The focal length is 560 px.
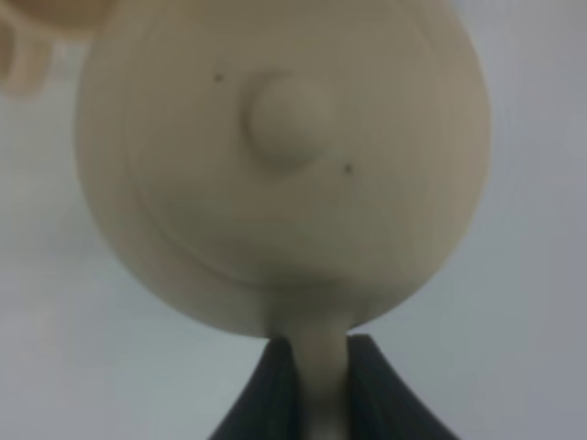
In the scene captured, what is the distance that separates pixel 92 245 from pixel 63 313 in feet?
0.110

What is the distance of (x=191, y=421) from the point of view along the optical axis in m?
0.350

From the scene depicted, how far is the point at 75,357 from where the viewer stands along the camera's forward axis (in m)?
0.262

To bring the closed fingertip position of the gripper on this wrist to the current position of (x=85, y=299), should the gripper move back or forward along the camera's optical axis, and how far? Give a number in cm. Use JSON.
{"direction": "forward", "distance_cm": 12.9}

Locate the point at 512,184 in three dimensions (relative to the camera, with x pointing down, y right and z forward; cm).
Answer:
(-1.9, 11.4, 29.7)

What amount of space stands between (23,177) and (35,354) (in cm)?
8.6

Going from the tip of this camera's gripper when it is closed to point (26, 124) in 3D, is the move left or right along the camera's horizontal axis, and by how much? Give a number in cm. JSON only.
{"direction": "left", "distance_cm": 9.5}

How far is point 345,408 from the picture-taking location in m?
0.107

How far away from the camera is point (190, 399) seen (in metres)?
0.340

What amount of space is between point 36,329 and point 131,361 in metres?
0.063

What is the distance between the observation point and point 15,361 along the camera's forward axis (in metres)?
0.239

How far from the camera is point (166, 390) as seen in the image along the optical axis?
0.321 meters

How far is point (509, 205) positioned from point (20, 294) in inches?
9.39

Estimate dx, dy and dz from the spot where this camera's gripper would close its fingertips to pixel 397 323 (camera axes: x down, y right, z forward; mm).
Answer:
(29, 56, 204)

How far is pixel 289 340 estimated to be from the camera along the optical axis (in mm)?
115

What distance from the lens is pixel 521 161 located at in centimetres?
29.4

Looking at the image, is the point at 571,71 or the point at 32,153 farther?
the point at 571,71

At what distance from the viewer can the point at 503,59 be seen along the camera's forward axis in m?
0.280

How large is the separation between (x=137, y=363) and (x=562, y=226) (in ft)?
0.773

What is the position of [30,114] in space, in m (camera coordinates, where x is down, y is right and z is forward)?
(-0.037, -0.091, 0.194)

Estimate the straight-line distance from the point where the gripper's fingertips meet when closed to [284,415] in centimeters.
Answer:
3.2

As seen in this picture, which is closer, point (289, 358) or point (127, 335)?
point (289, 358)

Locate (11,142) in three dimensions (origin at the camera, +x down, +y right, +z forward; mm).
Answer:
(-27, -98, 194)

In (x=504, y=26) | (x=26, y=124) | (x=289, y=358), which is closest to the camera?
(x=289, y=358)

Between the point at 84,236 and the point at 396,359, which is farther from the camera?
the point at 396,359

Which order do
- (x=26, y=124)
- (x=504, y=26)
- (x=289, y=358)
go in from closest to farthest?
(x=289, y=358)
(x=26, y=124)
(x=504, y=26)

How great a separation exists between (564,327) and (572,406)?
0.059m
